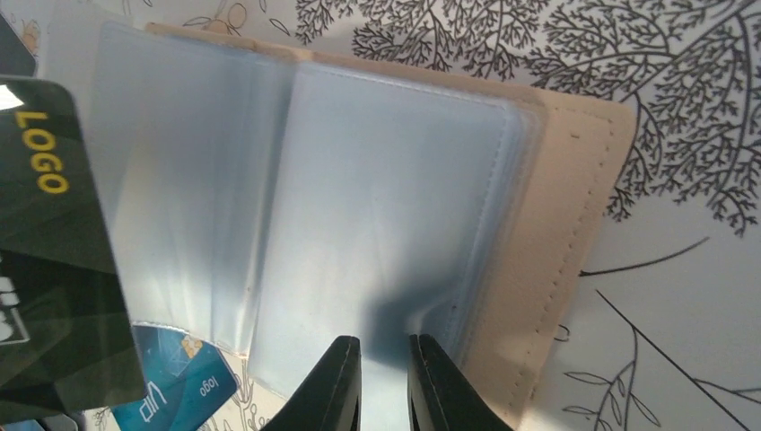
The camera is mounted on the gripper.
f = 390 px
Query: Asked to hand over the right-hand one of the two as seen in the picture, which would you give, the thin leaf at pixel (642, 409) or the blue card at pixel (191, 385)?
A: the thin leaf B: the blue card
Result: A
Query: If the arm is centered on the black card at pixel (70, 363) and needs to be centered on the thin leaf at pixel (642, 409), does it move right or left in the camera view?
A: right B: left
Result: A
Query: To place a caption next to the blue card at pixel (191, 385) outside the gap between the blue card at pixel (191, 385) and the gripper, should it sit to the left or right of the blue card at pixel (191, 385)?
A: right B: left
Result: B
